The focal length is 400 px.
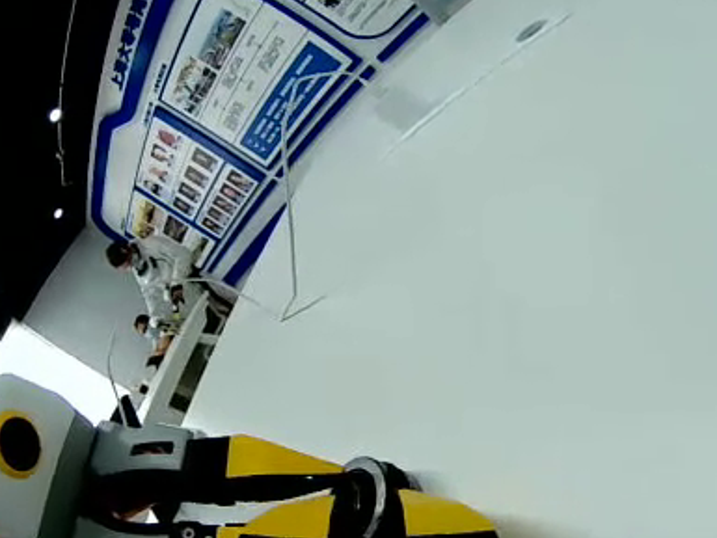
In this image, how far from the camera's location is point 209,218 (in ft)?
11.22

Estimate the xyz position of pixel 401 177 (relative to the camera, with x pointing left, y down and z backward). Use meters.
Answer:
(-0.039, -0.085, -0.360)

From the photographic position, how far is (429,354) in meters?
0.18

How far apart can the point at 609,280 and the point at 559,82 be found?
0.17m

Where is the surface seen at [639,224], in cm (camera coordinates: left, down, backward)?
(-9.9, -1.9, -11.4)

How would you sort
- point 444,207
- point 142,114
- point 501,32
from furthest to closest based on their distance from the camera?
point 142,114
point 501,32
point 444,207

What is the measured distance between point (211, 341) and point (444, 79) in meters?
1.87

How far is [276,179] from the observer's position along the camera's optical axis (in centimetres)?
290.4

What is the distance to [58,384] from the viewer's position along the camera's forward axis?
302.1cm

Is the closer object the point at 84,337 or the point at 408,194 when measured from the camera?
the point at 408,194

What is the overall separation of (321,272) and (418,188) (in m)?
0.14

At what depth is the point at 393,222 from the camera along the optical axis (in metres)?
0.31

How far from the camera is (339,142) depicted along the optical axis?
87.2cm

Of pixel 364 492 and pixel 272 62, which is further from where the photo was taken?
pixel 272 62

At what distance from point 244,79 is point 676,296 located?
8.628ft

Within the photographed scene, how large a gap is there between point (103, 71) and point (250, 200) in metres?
1.69

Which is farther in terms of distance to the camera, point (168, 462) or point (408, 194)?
point (408, 194)

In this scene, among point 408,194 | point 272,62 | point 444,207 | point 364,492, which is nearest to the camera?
point 364,492

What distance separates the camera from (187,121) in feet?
8.55

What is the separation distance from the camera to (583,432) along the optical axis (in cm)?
9.2

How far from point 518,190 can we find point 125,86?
319.9 centimetres

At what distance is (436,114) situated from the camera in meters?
0.39

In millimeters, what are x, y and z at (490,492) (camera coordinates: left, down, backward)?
(-42, 70, -105)
